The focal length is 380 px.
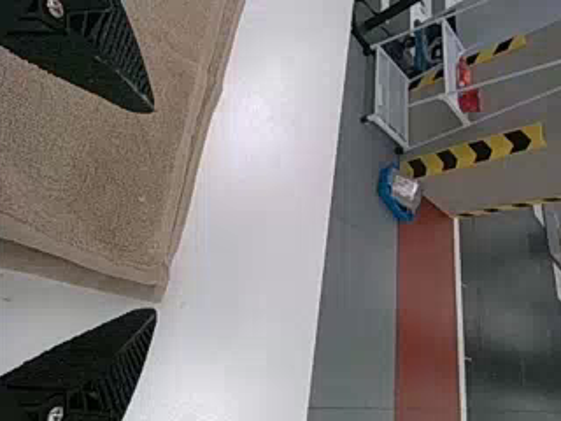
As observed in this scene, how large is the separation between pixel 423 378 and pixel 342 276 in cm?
92.7

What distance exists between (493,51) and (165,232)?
8.163 feet

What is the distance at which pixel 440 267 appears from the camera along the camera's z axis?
2.57m

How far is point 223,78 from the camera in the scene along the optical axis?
14.49 inches

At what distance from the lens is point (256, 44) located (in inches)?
17.04

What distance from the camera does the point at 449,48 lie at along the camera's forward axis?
2001mm

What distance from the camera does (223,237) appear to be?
0.35 m

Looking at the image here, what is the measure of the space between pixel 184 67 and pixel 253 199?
135 millimetres

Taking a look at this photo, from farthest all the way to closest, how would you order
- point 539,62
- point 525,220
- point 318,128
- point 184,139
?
1. point 525,220
2. point 539,62
3. point 318,128
4. point 184,139

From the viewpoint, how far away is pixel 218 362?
0.32 meters

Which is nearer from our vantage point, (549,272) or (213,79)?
(213,79)

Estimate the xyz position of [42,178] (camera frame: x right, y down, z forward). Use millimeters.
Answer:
(-145, -20, 242)

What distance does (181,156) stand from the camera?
0.32 meters

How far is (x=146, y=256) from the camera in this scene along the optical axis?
27.9 cm

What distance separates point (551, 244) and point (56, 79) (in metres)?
6.83

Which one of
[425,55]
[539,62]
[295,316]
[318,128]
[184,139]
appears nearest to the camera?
[184,139]

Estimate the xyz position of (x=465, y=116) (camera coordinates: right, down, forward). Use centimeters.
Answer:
(99.9, -50.7, 198.1)

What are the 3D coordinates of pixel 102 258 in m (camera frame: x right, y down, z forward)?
(-0.113, 0.031, 0.251)

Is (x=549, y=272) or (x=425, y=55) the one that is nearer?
(x=425, y=55)

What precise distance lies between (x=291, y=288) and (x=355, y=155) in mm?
1725

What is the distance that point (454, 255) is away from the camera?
2790 millimetres

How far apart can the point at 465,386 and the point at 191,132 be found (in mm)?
2858

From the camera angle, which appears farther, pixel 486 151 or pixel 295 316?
pixel 486 151
